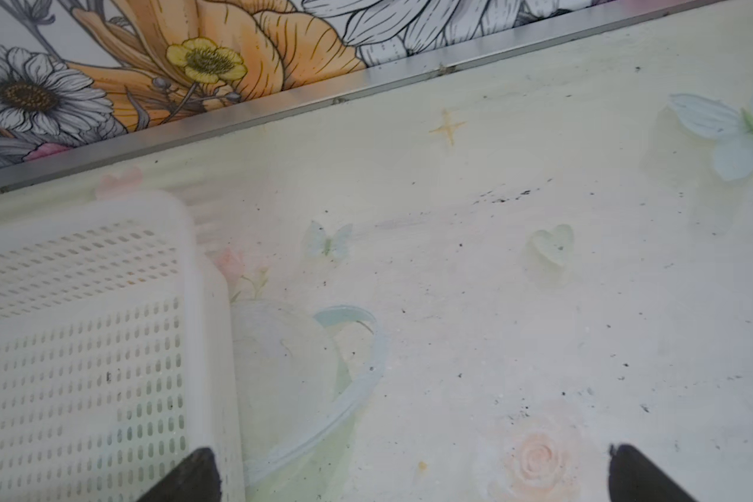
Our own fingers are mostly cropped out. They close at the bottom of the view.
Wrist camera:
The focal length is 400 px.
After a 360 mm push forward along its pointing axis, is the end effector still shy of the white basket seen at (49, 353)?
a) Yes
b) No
b
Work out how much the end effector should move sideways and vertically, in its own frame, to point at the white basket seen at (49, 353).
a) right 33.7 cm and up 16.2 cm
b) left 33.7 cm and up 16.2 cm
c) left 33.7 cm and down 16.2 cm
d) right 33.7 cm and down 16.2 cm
c
